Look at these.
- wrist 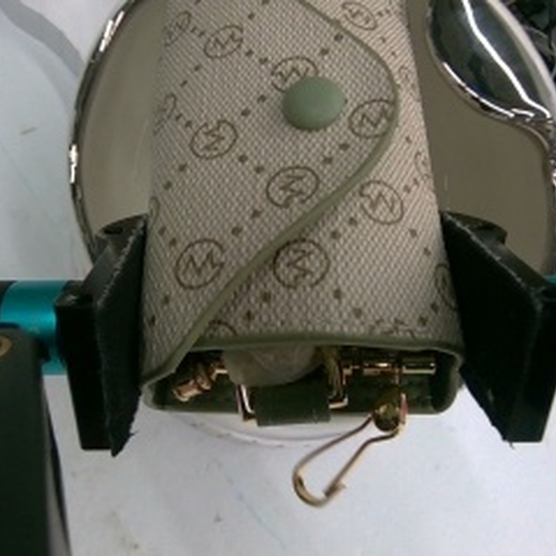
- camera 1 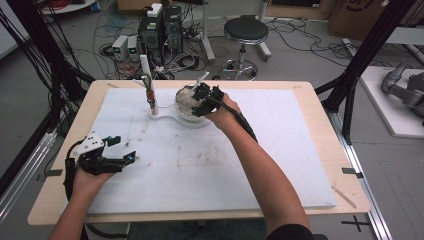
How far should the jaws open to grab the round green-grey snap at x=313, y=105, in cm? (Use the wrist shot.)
1.2 centimetres
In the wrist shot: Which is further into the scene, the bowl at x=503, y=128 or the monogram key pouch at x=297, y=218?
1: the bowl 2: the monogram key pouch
1
